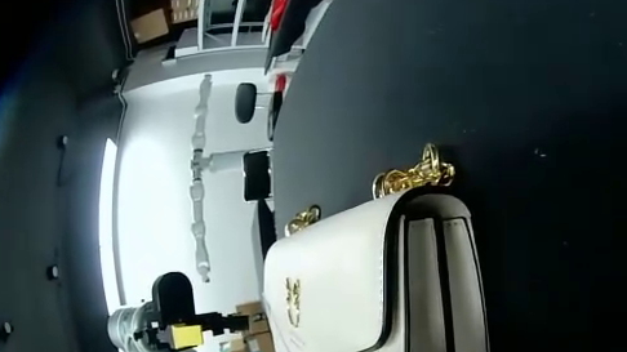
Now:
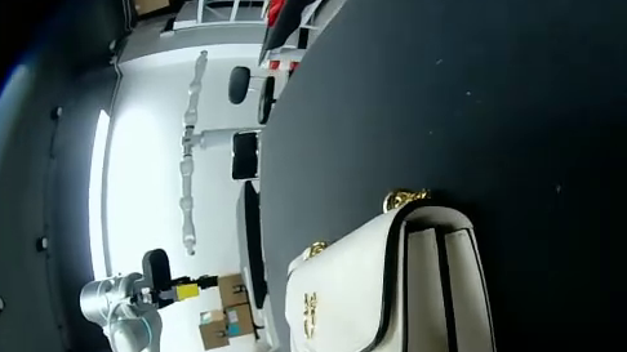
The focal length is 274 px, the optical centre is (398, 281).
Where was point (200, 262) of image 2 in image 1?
[216, 290]
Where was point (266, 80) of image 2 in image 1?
[273, 96]
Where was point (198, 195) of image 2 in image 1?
[210, 220]
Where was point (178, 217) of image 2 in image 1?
[191, 244]
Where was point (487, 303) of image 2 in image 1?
moved
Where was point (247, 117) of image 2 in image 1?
[256, 138]
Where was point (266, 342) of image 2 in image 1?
out of view
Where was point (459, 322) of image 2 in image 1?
moved
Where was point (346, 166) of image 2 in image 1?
[416, 72]
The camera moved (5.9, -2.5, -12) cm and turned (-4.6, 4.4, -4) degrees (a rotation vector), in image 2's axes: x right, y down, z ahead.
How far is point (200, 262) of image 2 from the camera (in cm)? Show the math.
Same point in image 1: (216, 290)
Lens distortion: too large to triangulate
Depth by eye ~ 228.5 cm
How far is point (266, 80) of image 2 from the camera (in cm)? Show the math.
Same point in image 1: (273, 96)
Lens distortion: too large to triangulate
Depth by eye ~ 113.7 cm
